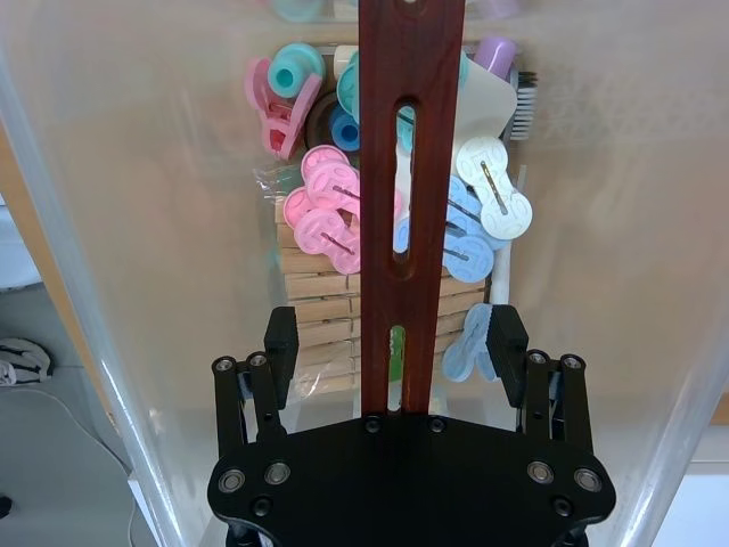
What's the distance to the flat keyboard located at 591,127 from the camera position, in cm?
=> flat keyboard not found
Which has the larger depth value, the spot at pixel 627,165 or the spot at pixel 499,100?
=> the spot at pixel 627,165
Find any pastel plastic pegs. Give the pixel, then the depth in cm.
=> 326,210, 21.6 centimetres
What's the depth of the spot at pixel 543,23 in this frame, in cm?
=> 22.0 centimetres
